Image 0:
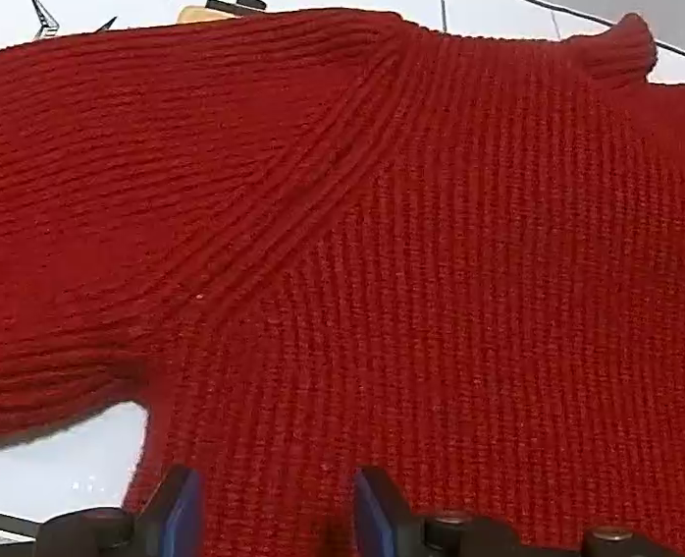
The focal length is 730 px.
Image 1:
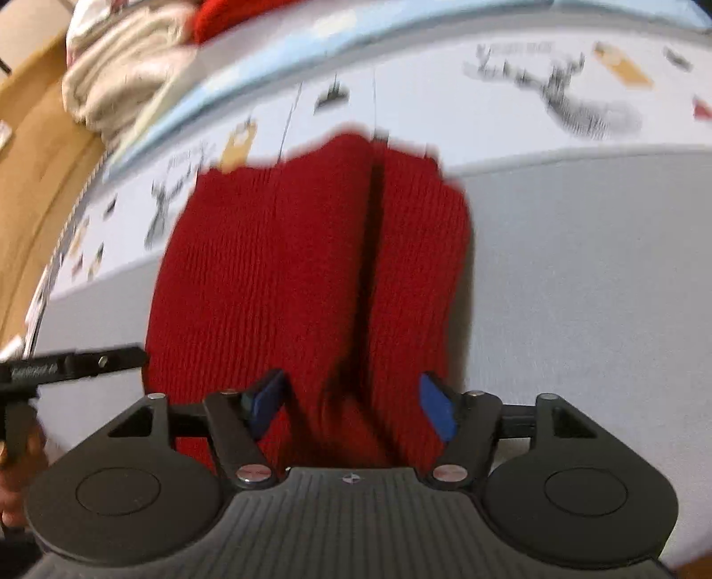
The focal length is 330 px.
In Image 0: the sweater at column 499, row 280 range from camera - 0.22 m
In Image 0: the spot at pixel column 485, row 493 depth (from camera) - 0.19 m
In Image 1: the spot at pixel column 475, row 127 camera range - 0.31 m
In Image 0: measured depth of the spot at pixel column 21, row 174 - 0.23 m
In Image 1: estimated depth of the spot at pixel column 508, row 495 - 0.05 m
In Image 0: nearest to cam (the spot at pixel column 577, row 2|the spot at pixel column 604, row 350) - the spot at pixel column 604, row 350
